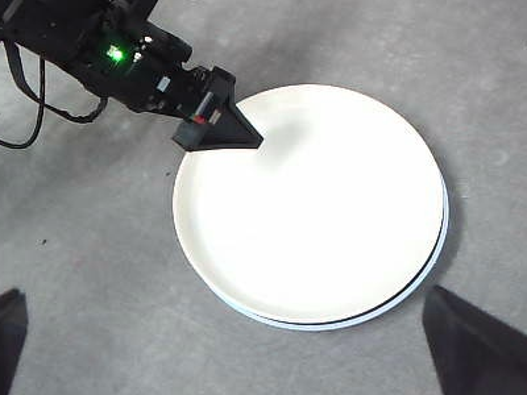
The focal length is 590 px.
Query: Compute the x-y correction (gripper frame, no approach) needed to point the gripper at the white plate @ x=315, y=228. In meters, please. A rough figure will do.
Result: Move 0.07 meters right and 0.14 meters down.
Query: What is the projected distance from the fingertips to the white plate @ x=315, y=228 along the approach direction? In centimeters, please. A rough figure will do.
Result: 31 centimeters more.
